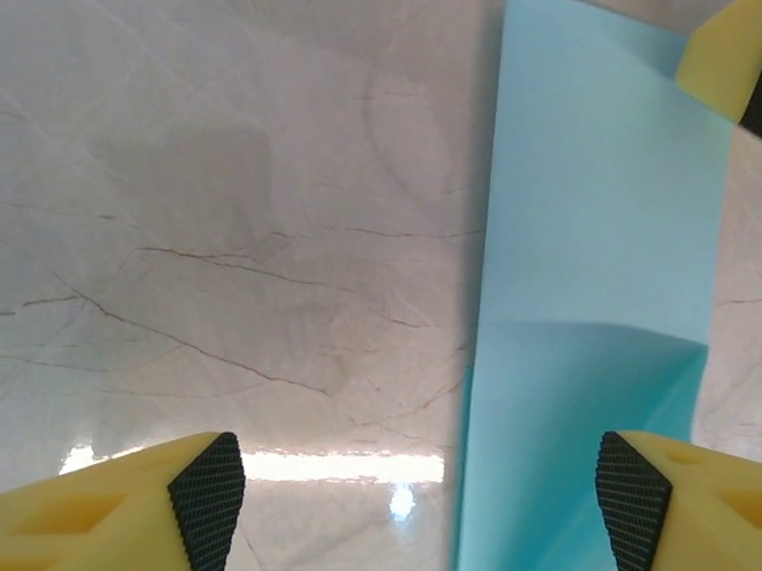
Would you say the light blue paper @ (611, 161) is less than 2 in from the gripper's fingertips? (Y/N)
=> N.
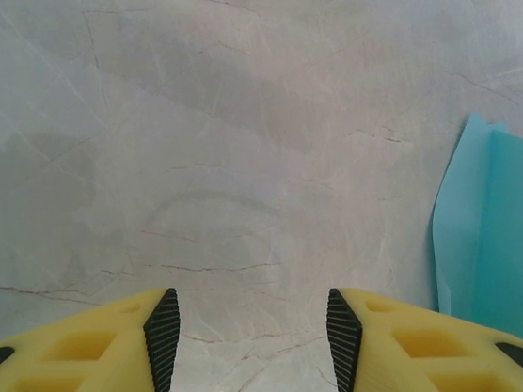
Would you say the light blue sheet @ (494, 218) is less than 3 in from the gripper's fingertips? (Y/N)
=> N.
